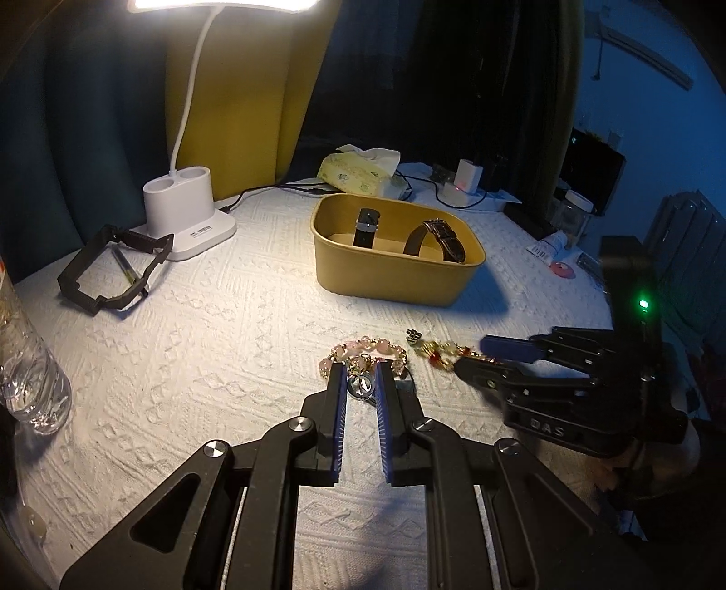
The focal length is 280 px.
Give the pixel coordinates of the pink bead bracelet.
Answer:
[363, 352]

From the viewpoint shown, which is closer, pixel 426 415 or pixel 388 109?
pixel 426 415

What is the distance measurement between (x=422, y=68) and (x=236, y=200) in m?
0.59

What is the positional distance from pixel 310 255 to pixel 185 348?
162mm

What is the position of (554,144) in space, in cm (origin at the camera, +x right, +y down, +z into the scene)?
(69.9, -54.6, 71.2)

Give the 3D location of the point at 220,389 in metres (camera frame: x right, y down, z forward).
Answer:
(-0.093, 0.062, 0.162)

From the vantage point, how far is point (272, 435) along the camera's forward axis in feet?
0.22

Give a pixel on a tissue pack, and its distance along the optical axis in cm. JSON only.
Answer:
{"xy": [359, 175], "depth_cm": 38.0}

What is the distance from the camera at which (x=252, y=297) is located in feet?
0.76

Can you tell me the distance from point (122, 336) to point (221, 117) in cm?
29.3

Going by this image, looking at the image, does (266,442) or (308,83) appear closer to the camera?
(266,442)

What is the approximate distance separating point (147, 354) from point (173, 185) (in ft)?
0.62

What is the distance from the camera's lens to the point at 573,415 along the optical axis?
10.4 cm

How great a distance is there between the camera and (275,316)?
0.22m

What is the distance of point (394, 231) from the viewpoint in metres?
0.32

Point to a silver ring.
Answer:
(360, 387)

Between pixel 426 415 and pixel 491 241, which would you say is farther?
pixel 491 241

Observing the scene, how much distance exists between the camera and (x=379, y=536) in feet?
0.36

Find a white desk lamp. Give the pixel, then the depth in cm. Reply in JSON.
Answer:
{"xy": [186, 213], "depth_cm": 27.0}

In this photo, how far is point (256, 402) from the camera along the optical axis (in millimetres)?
162

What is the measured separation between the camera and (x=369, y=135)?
54.0 centimetres
